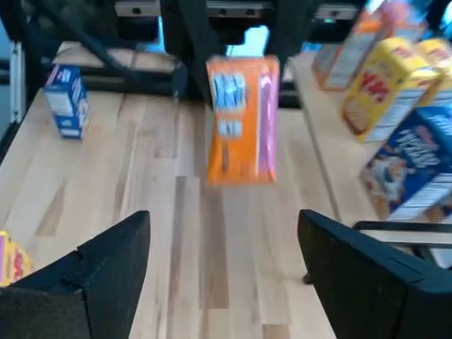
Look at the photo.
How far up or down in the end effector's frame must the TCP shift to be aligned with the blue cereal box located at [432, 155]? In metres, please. 0.036 metres down.
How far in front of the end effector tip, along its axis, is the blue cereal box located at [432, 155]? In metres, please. Approximately 0.190 metres.
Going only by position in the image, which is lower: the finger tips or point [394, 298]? Point [394, 298].
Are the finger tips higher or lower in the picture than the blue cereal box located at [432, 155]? Lower.
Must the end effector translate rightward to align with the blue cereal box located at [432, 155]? Yes.
